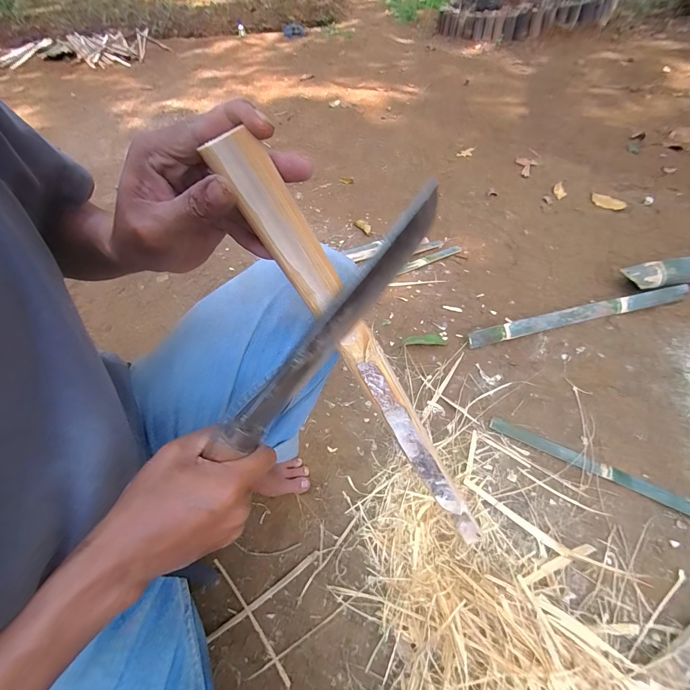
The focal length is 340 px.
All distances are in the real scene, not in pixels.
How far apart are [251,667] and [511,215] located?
1464 mm

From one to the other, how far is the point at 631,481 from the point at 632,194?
1.237m

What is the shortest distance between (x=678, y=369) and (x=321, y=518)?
91.5 centimetres

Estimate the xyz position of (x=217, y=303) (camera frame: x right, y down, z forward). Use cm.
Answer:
(-14.4, -4.7, 38.3)

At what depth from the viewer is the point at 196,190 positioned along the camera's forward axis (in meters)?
0.198

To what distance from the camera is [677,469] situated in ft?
2.230

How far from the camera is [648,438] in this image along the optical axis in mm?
717

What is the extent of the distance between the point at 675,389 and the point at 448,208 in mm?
903

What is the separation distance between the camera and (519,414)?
29.69 inches

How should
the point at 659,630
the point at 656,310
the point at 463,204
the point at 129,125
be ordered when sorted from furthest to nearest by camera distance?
the point at 129,125, the point at 463,204, the point at 656,310, the point at 659,630

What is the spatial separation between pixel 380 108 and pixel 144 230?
2.402 metres

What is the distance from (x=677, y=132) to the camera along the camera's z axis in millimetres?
1645

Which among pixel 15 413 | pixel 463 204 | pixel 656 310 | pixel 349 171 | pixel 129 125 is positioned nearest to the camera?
pixel 15 413

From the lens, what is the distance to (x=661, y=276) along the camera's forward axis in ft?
3.148

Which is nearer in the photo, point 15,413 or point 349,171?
point 15,413

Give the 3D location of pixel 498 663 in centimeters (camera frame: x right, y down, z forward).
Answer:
(20.9, 43.4, 46.3)

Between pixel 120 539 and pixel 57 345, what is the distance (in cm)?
14.9

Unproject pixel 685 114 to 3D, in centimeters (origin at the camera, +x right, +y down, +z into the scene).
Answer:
(176.6, -119.3, 176.3)

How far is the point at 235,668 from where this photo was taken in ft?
1.609

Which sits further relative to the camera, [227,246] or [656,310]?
[227,246]

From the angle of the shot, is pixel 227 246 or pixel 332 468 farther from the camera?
pixel 227 246

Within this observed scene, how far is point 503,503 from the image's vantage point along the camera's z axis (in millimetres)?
627

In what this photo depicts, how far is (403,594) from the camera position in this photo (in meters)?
0.534
